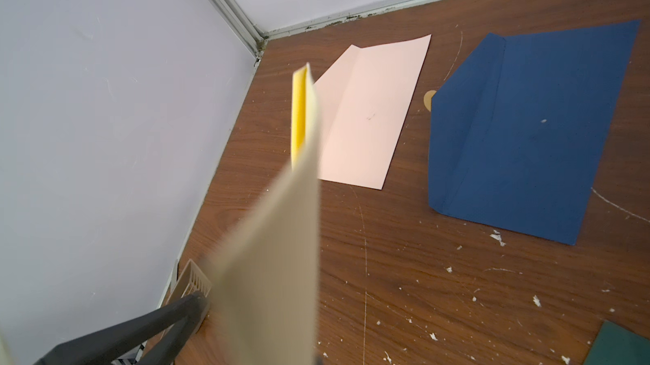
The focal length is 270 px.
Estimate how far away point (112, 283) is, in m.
0.52
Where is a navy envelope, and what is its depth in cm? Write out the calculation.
Position in the image: (523, 107)
Endpoints: (488, 224), (544, 33)
Size in pixels = √((544 − 488)² + (224 − 33)²) = 199 px
Actual size ≈ 22.4 cm
Distance = focal length × actual size / size in pixels = 270 × 22.4 / 199 = 30.4 cm
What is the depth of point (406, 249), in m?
0.34
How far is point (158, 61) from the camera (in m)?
0.52
